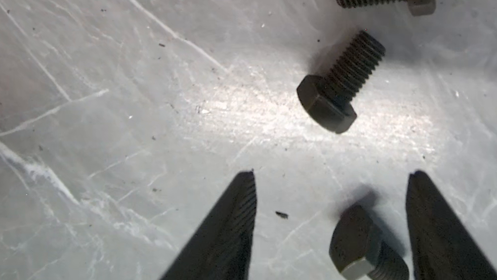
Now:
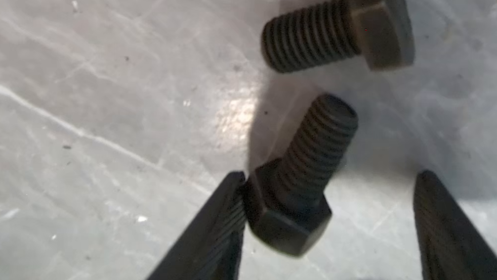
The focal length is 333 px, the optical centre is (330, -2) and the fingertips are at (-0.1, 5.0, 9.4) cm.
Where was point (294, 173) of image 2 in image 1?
[339, 78]
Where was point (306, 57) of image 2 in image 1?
out of view
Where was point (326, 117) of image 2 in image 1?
[368, 43]
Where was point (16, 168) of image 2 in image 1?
[116, 56]
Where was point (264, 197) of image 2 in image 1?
[317, 89]
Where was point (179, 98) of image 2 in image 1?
[256, 20]
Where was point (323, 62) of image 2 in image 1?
[375, 2]
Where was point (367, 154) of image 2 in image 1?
[385, 83]
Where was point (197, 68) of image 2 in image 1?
out of view
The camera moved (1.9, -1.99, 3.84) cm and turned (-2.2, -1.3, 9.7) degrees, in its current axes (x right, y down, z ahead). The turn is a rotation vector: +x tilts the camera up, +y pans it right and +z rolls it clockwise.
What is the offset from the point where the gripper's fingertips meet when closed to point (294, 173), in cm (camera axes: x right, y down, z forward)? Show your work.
Same point in image 1: (339, 78)
Lens distortion: small
Without the rotation = (339, 78) rotated by (2.2, 1.3, -9.7) degrees = (359, 61)
Disparity in y = 61 − 173 = -112 px
Pixels from centre = 61 − (-2) = 63 px
Depth = (focal length × move down − pixels from centre × move ahead) ÷ disparity = (333 × (-1.99) − 63 × 3.84) ÷ (-112) = (-662.67 − 241.92) ÷ (-112) = -904.59 ÷ (-112) = 8.1 cm
Right of the camera ≈ -0.9 cm
Down from the camera ≈ 4.0 cm
From the fingertips = (right, down, depth) − fingertips = (-0.9, 4.0, 8.1) − (-0.1, 5.0, 9.4) = (-0.8, -1.0, -1.3) cm
Would closing now pinch that exact spot? maybe
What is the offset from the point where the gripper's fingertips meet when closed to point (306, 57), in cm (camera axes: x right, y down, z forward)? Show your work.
Same point in image 1: out of view, so can't triangulate
Depth by eye ≈ 7.7 cm
Right of the camera = (x − centre x) × depth ÷ focal length = (306 − 330) × 7.7 ÷ 333 = -0.6 cm
Down from the camera = (y − centre y) × depth ÷ focal length = (57 − (-2)) × 7.7 ÷ 333 = 1.4 cm
From the fingertips = (right, down, depth) − fingertips = (-0.6, 1.4, 7.7) − (-0.1, 5.0, 9.4) = (-0.5, -3.6, -1.7) cm
Would closing now pinch that exact spot? no
